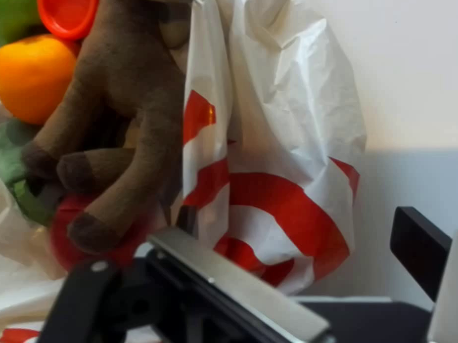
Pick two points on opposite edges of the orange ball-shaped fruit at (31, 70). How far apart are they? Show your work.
True size ~ 6.5 cm
Edge pixels: (15, 117), (44, 34)
Size in the image = sqrt((44 - 15)**2 + (117 - 34)**2) = 88 px
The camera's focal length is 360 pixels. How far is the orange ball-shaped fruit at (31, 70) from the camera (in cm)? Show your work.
Depth = focal length * true size / size in the image = 360 * 6.5 / 88 = 26.6 cm
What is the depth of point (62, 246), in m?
0.230
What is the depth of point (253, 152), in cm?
21.3
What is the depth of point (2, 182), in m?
0.237
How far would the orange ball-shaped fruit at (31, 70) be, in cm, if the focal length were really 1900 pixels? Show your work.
Depth = focal length * true size / size in the image = 1900 * 6.5 / 88 = 140.3 cm
